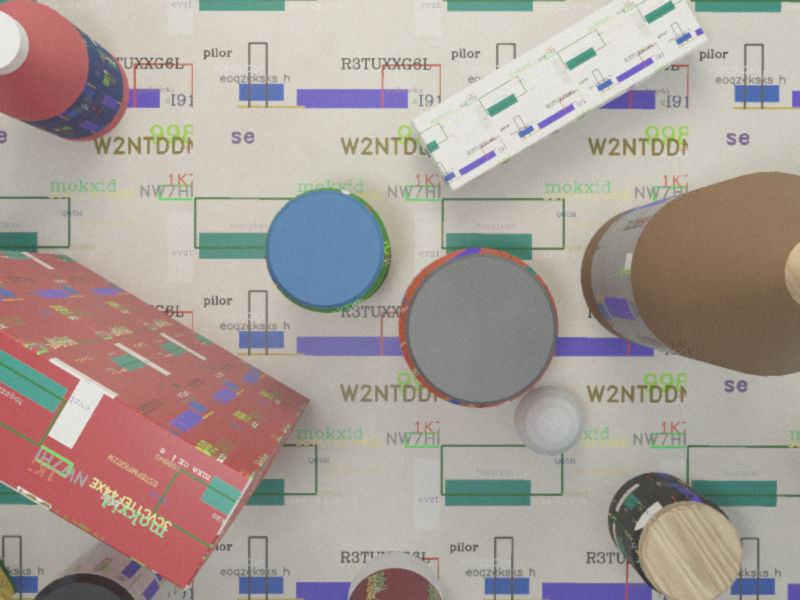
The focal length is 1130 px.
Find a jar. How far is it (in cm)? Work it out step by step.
Location: (327, 250)
Edges: (265, 250), (390, 250)
Size in the image = 390 − 265 = 125 px
Real size ≈ 6.6 cm
Distance from the camera = focal length × real size / size in the image = 1130 × 6.6 / 125 = 59.7 cm
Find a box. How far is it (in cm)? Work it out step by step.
Location: (554, 86)
Edges: (429, 158), (688, 6)
Size in the image = √((688 − 429)² + (158 − 6)²) = 300 px
Real size ≈ 18.0 cm
Distance from the camera = focal length × real size / size in the image = 1130 × 18.0 / 300 = 67.8 cm
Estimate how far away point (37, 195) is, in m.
0.71
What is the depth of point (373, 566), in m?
0.69
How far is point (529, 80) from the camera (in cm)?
67.6
